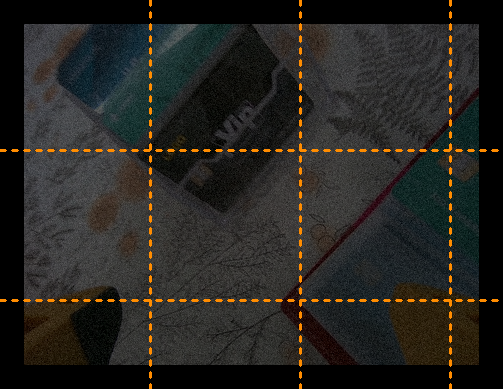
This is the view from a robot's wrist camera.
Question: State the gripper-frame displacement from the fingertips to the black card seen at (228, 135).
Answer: Left by 0.5 inches, up by 1.4 inches and forward by 3.3 inches

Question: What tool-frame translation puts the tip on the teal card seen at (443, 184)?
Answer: Right by 2.8 inches, up by 1.2 inches and forward by 1.1 inches

